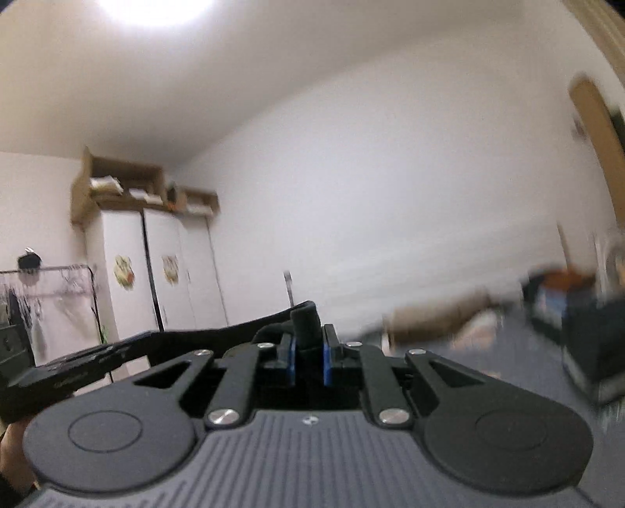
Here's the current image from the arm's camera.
> I need the actual distance from pixel 261,208 to pixel 179,317, not the on-screen one.
a: 1.18 meters b: 0.65 meters
a
> Pixel 280,382 vs pixel 261,208, which is nearer the lens?
a: pixel 280,382 b: pixel 261,208
a
> what is distance of pixel 106,99 to the camera
a: 1.61 meters b: 3.11 meters
a
> Report the depth value at pixel 179,317.
a: 2.28 meters b: 1.57 meters
a
> depth of pixel 317,132
a: 1.28 meters b: 2.17 meters c: 0.75 meters
b
> Depth to pixel 416,52, please.
a: 0.82 meters b: 1.70 meters
b
> Estimate how far pixel 280,382 lies from pixel 416,52 in the physical scene.
a: 2.46 meters b: 3.61 meters
a
